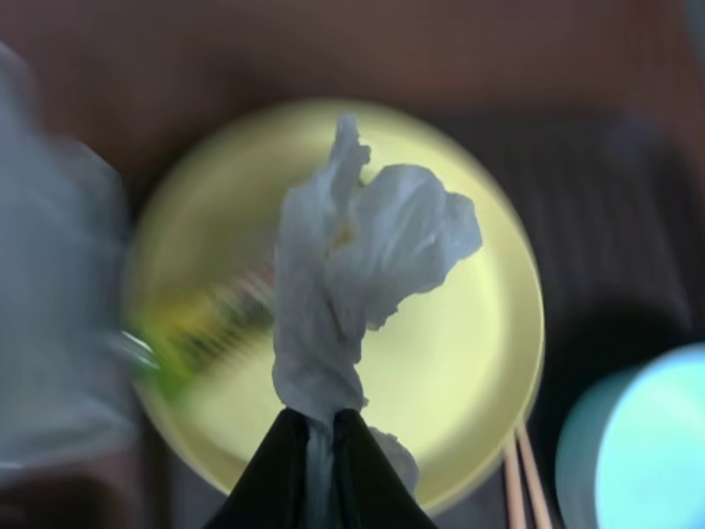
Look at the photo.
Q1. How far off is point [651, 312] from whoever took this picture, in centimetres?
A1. 26.4 cm, roughly.

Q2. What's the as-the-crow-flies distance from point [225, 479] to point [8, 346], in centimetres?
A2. roughly 11.2 cm

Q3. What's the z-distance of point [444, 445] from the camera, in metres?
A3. Depth: 0.220 m.

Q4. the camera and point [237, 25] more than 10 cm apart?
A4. yep

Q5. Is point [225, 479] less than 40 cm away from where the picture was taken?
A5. yep

